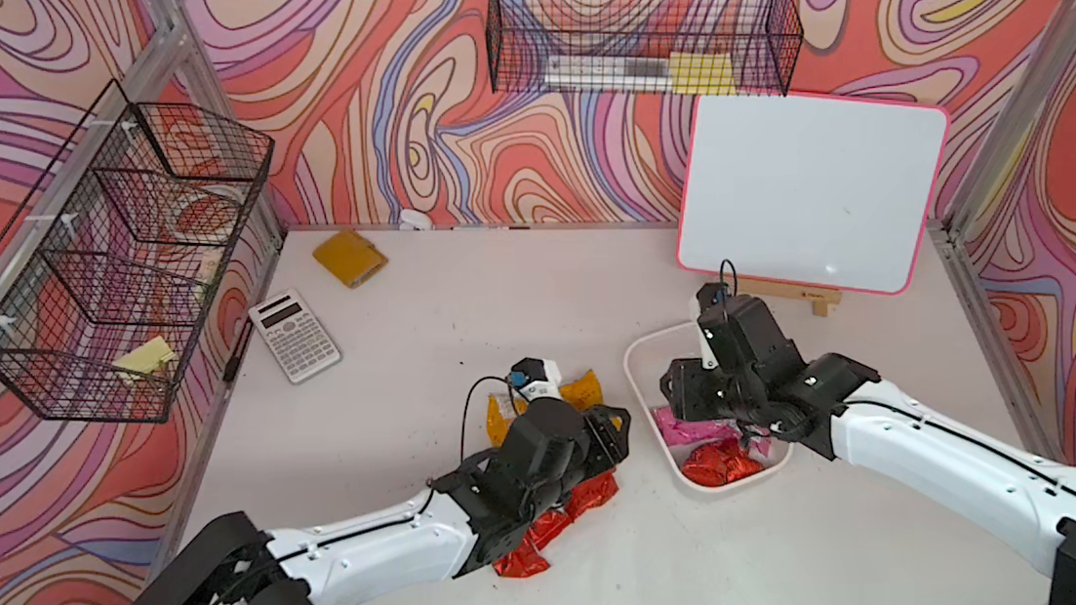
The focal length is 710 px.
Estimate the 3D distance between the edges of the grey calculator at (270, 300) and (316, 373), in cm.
15.6
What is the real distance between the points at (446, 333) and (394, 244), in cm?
23.3
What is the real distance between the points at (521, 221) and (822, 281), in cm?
51.6
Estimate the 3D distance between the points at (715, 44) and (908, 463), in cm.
69.5
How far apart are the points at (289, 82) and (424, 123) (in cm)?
20.1
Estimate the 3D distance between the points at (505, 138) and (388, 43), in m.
0.224
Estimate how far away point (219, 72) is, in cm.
102.7
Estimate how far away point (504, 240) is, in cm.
124.1
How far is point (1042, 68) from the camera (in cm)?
100.5
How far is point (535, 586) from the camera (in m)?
0.850
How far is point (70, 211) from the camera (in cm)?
72.3
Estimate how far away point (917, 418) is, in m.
0.547
